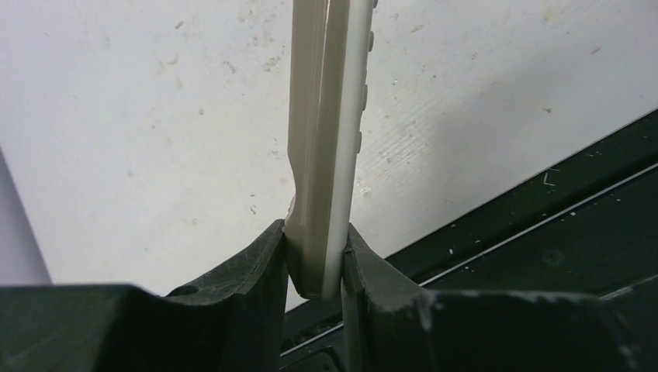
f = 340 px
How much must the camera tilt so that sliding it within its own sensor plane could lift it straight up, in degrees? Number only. 68
